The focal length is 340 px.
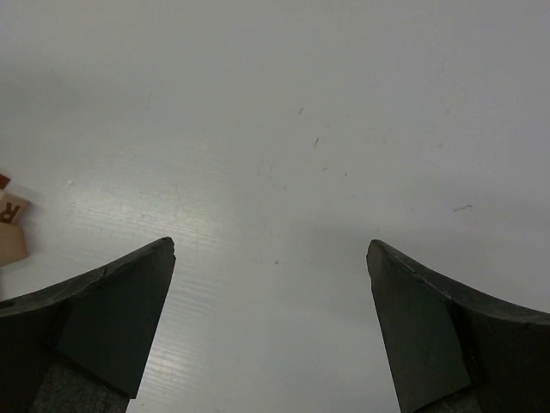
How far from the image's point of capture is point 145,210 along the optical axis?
315 millimetres

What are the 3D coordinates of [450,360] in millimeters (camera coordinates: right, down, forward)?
(38, 35, 75)

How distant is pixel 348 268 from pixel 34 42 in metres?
0.406

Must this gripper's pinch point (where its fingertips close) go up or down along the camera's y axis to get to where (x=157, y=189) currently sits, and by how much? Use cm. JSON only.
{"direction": "up", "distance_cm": 3.3}

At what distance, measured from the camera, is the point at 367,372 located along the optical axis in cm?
28.0

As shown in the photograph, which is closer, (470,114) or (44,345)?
(44,345)

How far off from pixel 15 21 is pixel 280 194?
0.353 metres

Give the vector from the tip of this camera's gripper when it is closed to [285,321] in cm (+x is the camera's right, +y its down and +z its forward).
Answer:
(0.9, 8.2, 14.1)

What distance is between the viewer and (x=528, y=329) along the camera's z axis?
0.169ft

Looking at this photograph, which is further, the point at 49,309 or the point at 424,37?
the point at 424,37

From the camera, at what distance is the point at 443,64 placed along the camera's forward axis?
0.350 metres

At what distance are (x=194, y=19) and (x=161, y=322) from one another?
314 millimetres

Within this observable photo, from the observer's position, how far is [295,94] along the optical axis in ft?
1.126

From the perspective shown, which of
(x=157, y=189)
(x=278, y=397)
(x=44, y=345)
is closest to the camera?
(x=44, y=345)

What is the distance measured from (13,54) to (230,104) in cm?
24.4

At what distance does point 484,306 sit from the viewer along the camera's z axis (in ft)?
0.248

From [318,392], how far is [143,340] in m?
0.207

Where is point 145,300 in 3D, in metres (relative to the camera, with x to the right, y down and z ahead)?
(-0.049, 0.034, 0.120)

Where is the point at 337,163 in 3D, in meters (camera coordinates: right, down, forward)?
(0.053, -0.040, 0.325)

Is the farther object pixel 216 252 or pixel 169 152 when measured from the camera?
pixel 169 152

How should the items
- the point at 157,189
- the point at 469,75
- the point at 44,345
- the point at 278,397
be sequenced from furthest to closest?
the point at 469,75, the point at 157,189, the point at 278,397, the point at 44,345

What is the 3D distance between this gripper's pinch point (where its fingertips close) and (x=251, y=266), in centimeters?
15.8

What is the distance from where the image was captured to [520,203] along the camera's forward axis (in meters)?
0.314

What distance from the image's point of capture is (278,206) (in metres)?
0.315

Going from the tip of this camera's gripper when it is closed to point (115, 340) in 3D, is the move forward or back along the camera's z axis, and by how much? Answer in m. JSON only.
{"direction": "back", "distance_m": 0.050}

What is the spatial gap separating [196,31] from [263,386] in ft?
1.171

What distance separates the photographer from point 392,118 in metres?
0.336
